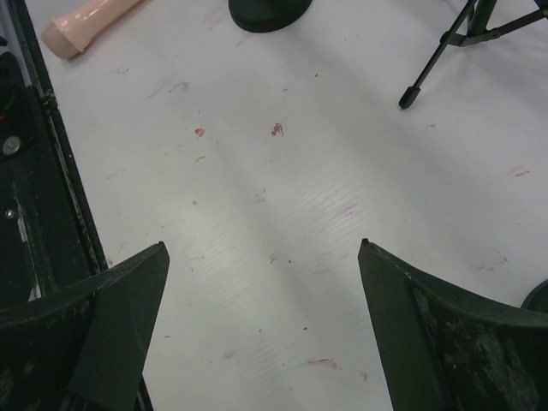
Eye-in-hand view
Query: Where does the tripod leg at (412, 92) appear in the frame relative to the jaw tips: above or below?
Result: above
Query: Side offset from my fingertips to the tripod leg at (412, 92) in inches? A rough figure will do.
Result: right: 5 in
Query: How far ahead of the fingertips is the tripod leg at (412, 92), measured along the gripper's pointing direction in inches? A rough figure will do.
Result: 8 in
